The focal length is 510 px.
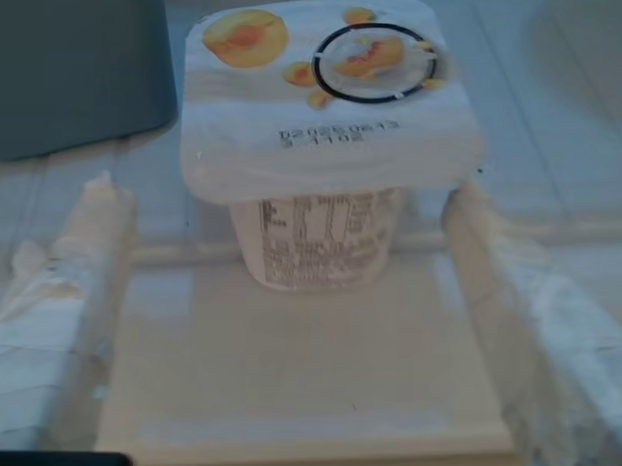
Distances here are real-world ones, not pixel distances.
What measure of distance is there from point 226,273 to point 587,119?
0.480ft

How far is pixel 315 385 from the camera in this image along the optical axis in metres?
0.149

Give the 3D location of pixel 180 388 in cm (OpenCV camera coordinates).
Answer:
(-3.9, 4.6, 14.7)

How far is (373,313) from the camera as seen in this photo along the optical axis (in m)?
0.161

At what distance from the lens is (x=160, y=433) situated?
0.141 metres

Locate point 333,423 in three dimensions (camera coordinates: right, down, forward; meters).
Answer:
(0.006, 0.053, 0.144)

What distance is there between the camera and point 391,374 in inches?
5.96

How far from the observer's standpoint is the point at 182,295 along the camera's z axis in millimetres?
162

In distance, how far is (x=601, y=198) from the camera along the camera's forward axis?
185 millimetres

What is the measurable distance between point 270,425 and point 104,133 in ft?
0.404

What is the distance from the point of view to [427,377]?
0.151 m

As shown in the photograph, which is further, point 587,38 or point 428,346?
point 587,38

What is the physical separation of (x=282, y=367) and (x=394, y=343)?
34mm

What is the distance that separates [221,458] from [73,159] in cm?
12.5

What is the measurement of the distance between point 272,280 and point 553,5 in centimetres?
18.2

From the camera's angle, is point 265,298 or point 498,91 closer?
point 265,298

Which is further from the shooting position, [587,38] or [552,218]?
[587,38]

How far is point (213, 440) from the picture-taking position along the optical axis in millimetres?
140

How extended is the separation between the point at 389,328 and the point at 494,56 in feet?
0.433

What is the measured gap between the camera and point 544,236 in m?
0.180

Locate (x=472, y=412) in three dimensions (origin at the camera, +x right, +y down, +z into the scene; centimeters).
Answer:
(4.4, 5.0, 14.8)
